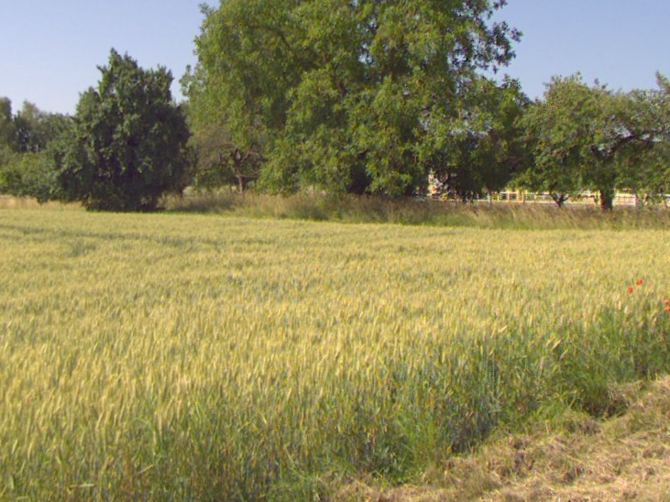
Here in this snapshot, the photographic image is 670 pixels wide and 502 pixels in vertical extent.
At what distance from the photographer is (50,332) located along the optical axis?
7.38m

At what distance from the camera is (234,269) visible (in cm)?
1238

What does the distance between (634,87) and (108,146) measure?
72.4ft

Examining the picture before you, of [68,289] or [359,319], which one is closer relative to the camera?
[359,319]

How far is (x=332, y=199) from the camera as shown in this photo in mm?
37474

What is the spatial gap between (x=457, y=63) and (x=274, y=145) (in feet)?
32.9

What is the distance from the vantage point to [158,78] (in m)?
44.0

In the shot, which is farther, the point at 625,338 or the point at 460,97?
the point at 460,97

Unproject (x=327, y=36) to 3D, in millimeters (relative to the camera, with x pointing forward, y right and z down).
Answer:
(39352, -341, -8941)

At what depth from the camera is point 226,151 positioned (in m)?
52.9

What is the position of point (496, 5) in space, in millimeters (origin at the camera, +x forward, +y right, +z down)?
(42299, 7150, -10738)

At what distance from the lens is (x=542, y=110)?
3838 cm

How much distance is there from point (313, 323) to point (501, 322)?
1.37 meters

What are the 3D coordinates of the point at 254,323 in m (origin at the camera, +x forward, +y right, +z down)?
(7.16, -0.64, 0.54)

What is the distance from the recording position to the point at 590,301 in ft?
27.3

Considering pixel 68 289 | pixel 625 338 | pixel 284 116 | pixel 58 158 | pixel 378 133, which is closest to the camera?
pixel 625 338

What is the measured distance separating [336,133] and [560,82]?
9.36 m

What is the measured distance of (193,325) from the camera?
7.01 meters

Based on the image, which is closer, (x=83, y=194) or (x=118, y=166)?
(x=118, y=166)

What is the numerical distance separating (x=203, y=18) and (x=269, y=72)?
405 centimetres

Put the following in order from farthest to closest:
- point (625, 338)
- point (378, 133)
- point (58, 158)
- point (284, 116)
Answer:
1. point (284, 116)
2. point (58, 158)
3. point (378, 133)
4. point (625, 338)

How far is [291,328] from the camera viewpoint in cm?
750

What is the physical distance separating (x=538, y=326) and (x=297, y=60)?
38003 mm
